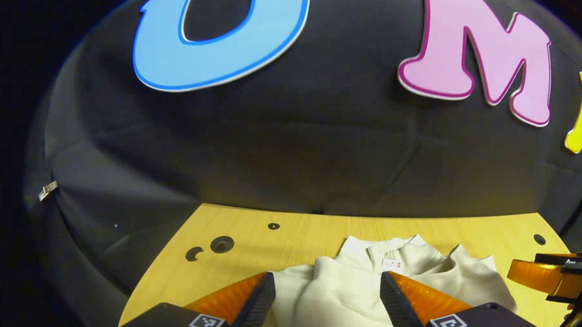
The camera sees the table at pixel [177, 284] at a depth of 261 millimetres.
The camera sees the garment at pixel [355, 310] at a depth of 194 millimetres.
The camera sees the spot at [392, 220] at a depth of 385 millimetres.
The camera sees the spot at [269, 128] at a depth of 295 millimetres.
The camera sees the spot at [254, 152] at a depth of 330 millimetres.
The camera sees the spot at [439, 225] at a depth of 340 millimetres.
